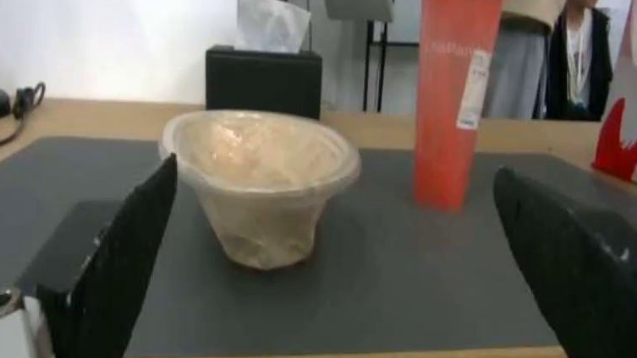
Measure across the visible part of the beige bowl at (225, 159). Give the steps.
Physical size: about 14.6 cm
Endpoints: (166, 124), (319, 216)
Apparent size = sqrt((319 - 166)^2 + (216 - 124)^2) = 179 px
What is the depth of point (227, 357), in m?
0.24
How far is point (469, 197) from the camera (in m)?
0.47
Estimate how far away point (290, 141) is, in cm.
40.5
